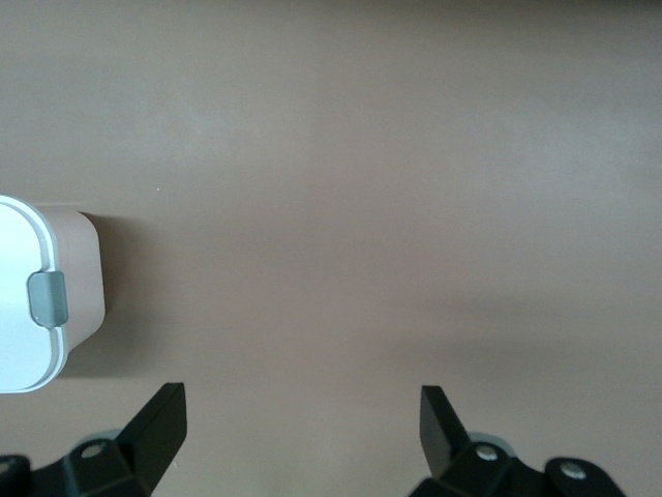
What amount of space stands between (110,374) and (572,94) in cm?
82.0

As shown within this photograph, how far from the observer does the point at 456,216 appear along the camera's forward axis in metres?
0.594

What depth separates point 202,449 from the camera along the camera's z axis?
2.148 feet

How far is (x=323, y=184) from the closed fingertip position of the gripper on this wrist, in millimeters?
452

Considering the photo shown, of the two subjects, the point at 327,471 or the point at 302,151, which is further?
the point at 327,471

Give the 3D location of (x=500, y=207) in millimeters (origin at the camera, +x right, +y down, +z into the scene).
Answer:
(247, -63, 592)

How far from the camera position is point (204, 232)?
600 millimetres

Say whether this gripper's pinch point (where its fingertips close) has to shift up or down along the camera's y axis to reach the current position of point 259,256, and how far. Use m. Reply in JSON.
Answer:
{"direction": "up", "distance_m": 0.050}

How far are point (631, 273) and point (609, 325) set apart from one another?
8.6cm

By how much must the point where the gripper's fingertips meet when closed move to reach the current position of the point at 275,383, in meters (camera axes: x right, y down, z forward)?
(-0.081, 0.153, 0.472)

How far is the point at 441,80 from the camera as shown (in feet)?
1.854

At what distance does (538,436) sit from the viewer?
0.647 m

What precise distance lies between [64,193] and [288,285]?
36.1 cm

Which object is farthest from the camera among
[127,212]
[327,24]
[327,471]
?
[327,471]

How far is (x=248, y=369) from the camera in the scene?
2.076 ft

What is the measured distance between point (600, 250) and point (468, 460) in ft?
2.032

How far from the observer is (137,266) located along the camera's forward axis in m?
0.609

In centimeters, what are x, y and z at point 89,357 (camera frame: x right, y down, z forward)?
(-38.9, 17.1, 63.2)

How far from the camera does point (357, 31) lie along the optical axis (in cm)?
55.6

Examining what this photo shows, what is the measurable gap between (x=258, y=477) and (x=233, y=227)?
1.374 ft

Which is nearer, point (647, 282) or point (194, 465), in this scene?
point (647, 282)

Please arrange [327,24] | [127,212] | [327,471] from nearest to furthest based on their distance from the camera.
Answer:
[327,24] < [127,212] < [327,471]

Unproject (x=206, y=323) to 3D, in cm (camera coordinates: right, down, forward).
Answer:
(-19.8, 11.4, 62.2)

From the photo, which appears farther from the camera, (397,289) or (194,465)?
(194,465)

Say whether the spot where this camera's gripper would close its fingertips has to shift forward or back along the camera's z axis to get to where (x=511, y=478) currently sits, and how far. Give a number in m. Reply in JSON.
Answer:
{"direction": "back", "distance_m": 0.065}

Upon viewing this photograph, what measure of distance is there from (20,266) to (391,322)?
48.9 centimetres

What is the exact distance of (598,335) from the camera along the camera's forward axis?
621mm
